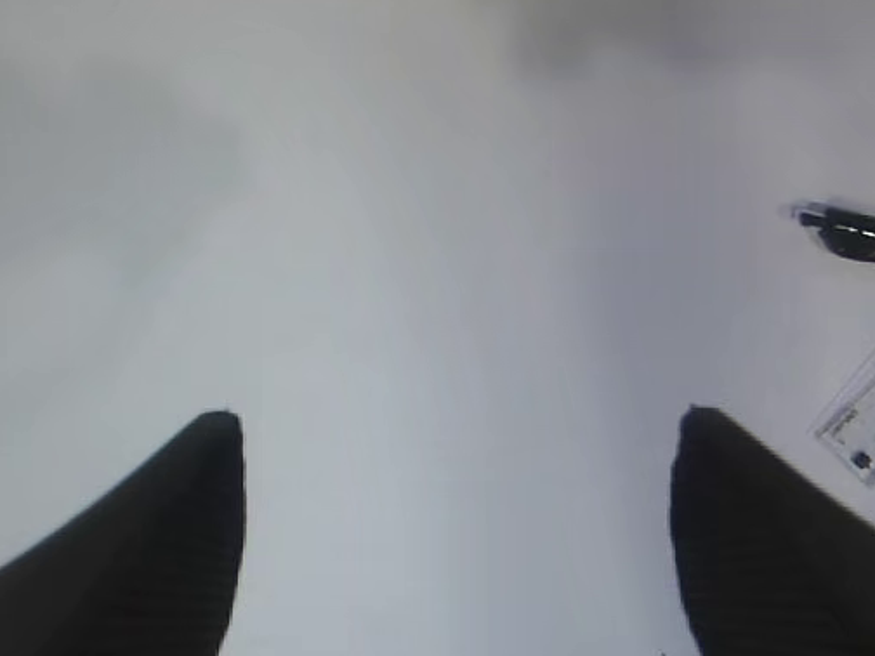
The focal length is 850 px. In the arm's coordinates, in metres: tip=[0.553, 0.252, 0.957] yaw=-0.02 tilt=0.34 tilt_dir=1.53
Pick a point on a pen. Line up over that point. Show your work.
Pen: pixel (851, 235)
Spot straight below the gripper: (447, 318)
Gap right in the picture ≈ 0.139 m
Gap up in the picture ≈ 0.031 m
Picture right, in the arm's axes = (cos(yaw), sin(yaw)) = (cos(-0.02), sin(-0.02)) = (1.000, -0.020)
Picture up, in the arm's axes = (-sin(yaw), cos(yaw)) = (0.020, 1.000)
Move = gap right * picture right + gap up * picture up = 0.139 * (1.000, -0.020) + 0.031 * (0.020, 1.000) = (0.140, 0.028) m
Target = tip + move = (0.553, 0.252) + (0.140, 0.028) = (0.693, 0.280) m
Distance to move = sqrt(0.140^2 + 0.028^2) = 0.143 m
Lined up already (within 0.02 m)? 0.143 >= 0.02, so no
